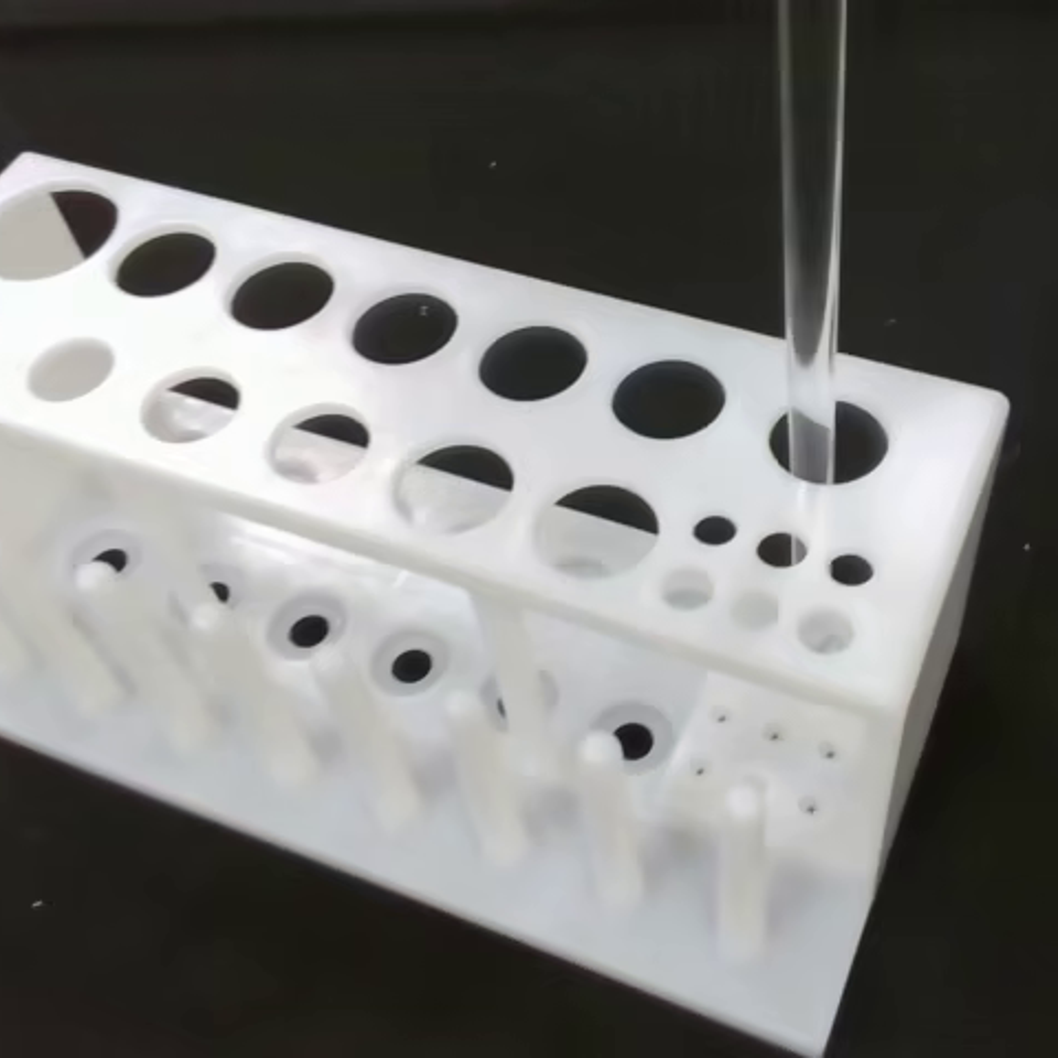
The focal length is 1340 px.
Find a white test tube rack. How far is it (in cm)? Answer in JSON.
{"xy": [483, 574], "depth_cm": 23.1}
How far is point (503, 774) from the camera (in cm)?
25.9
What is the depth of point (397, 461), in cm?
24.7
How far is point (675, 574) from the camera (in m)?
0.230
